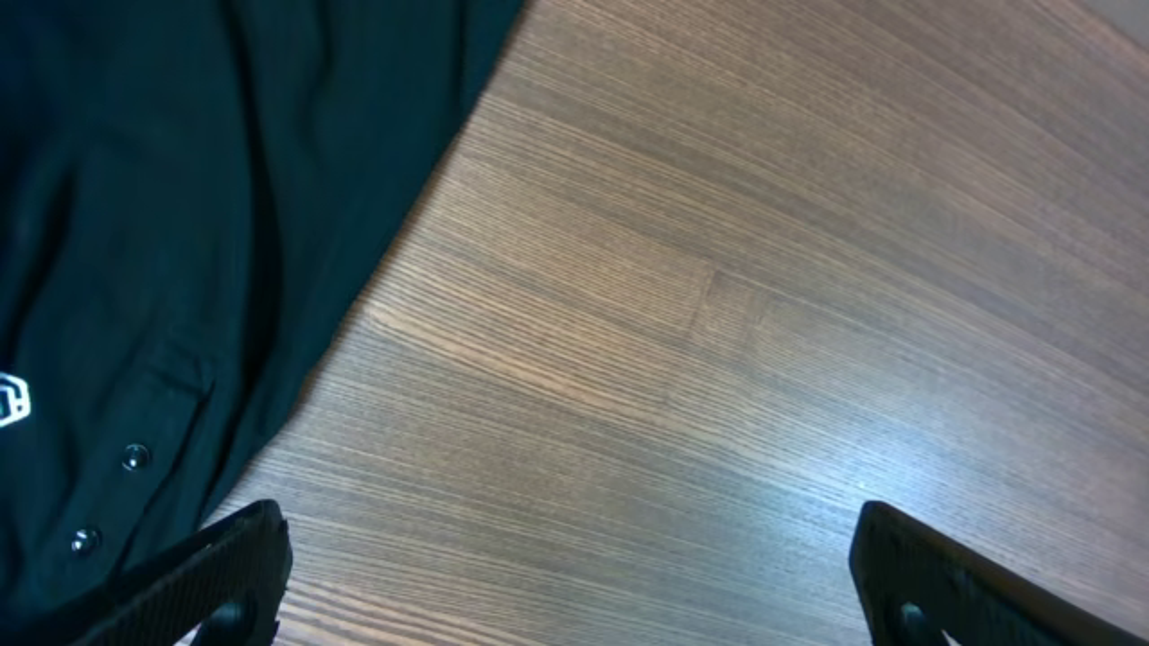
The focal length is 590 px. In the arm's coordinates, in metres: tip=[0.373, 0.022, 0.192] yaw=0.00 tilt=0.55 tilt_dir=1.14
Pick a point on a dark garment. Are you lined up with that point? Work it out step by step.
Dark garment: at (228, 128)
Where the gripper would land: (474, 405)
Error right in the picture ≈ -0.111 m
Error up in the picture ≈ 0.125 m
Picture right, in the arm's axes = (cos(yaw), sin(yaw)) = (cos(0.00), sin(0.00)) = (1.000, 0.000)
Picture up, in the arm's axes = (-sin(yaw), cos(yaw)) = (0.000, 1.000)
Move = error right * picture right + error up * picture up = -0.111 * (1.000, 0.000) + 0.125 * (0.000, 1.000) = (-0.111, 0.125) m
New position = tip + move = (0.373, 0.022) + (-0.111, 0.125) = (0.262, 0.147) m
Length of the move = sqrt((-0.111)^2 + 0.125^2) = 0.167 m
Lined up (within 0.02 m)? 0.167 >= 0.02, so no
